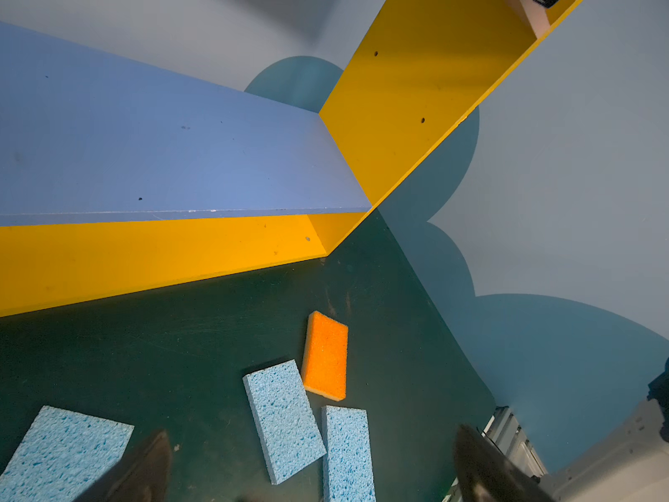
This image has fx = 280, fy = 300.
Estimate the left/right move needed to align the gripper with the light blue sponge at (73, 445). I need it in millimeters. left by 206
How far forward, along the gripper's axis, is the orange sponge at (321, 368) from the tips of the jaws? I need it in millimeters. Digits only. 250
What two moves in the plane normal to the approach direction would put the TCP in line with the blue board at (62, 133)? I need it in millimeters. left by 201, up by 83
